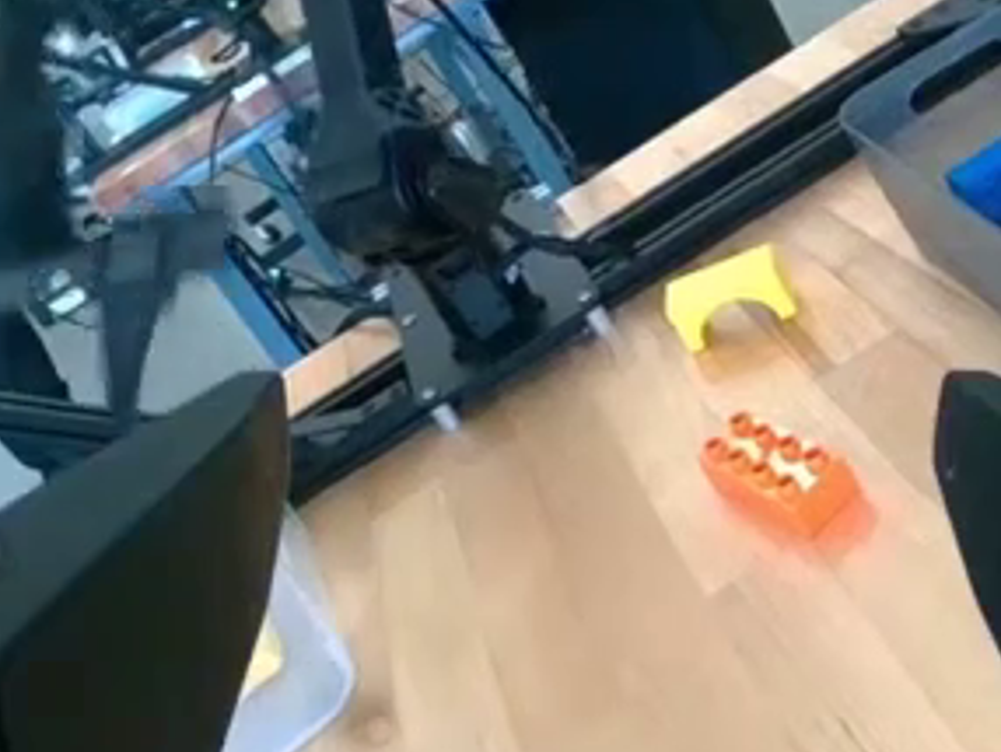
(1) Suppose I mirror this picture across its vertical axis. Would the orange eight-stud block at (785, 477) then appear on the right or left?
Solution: left
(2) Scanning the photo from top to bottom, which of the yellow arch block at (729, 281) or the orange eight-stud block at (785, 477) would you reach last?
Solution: the orange eight-stud block
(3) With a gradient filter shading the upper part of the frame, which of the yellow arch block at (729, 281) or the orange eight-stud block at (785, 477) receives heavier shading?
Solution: the yellow arch block
